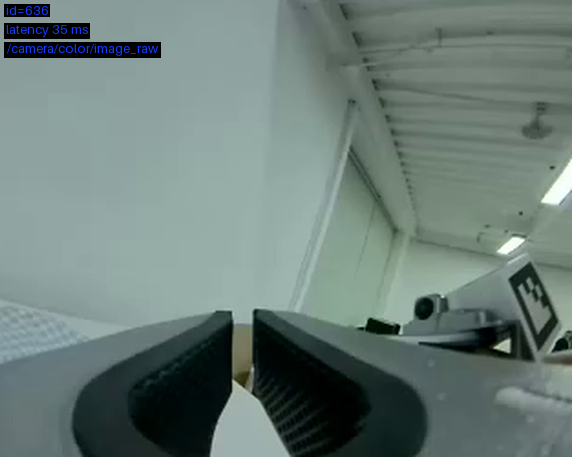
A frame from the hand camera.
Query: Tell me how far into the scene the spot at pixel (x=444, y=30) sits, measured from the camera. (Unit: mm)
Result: Approximately 1335 mm.
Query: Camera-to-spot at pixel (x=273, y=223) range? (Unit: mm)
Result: Approximately 1473 mm.
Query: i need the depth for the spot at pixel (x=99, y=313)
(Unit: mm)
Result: Approximately 769 mm.
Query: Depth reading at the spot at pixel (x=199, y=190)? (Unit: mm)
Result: Approximately 1010 mm.
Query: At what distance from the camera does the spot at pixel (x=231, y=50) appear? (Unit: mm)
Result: Approximately 960 mm.
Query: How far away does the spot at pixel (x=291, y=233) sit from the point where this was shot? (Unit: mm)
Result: Approximately 1654 mm.
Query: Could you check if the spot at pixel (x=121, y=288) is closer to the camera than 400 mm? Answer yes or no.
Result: No.
